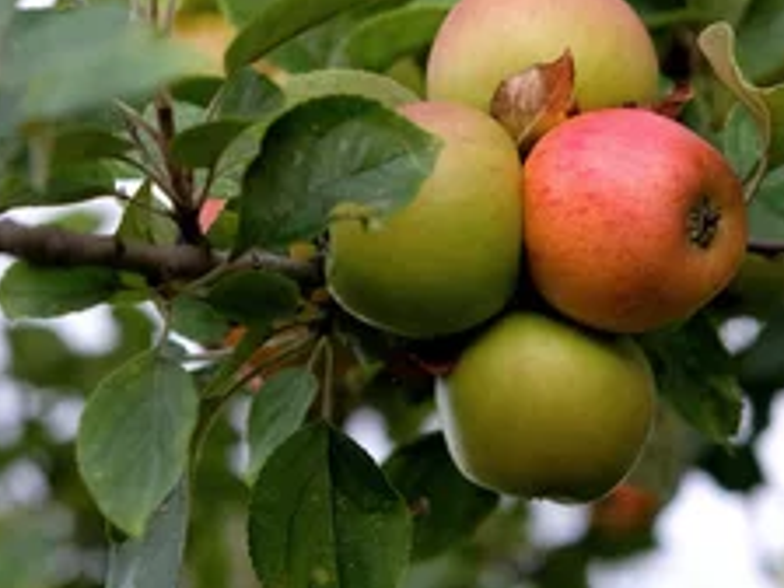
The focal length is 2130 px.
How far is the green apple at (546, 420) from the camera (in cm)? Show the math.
Edge pixels: (437, 408), (656, 408)
True size ≈ 8.5 cm
Size in the image = 656 - 437 = 219 px
Distance = focal length × true size / size in the image = 2130 × 8.5 / 219 = 82.7 cm
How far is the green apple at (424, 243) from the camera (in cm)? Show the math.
Edge pixels: (424, 101), (424, 341)
True size ≈ 9.0 cm
Size in the image = 341 - 101 = 240 px
Distance = focal length × true size / size in the image = 2130 × 9.0 / 240 = 79.9 cm
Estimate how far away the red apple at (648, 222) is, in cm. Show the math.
Edge pixels: (634, 108), (634, 337)
True size ≈ 8.6 cm
Size in the image = 337 - 108 = 229 px
Distance = focal length × true size / size in the image = 2130 × 8.6 / 229 = 80.0 cm
